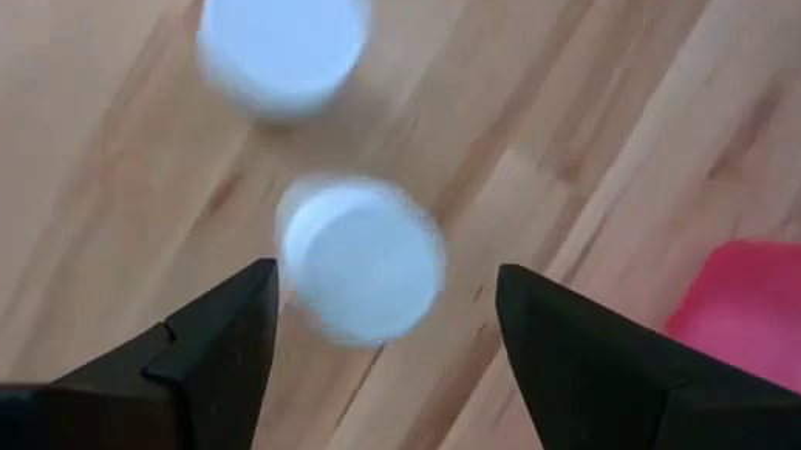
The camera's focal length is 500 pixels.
I need to move sideways to line up with the white cap seen at x=286, y=10, and the move is 24 millimeters to the left.
Along where the gripper points, the separation between its tips and the white cap seen at x=286, y=10 is 21 millimeters.
In gripper coordinates, the vertical delta from the gripper's pointing axis to the white cap seen at x=286, y=10 is 58 millimeters up.
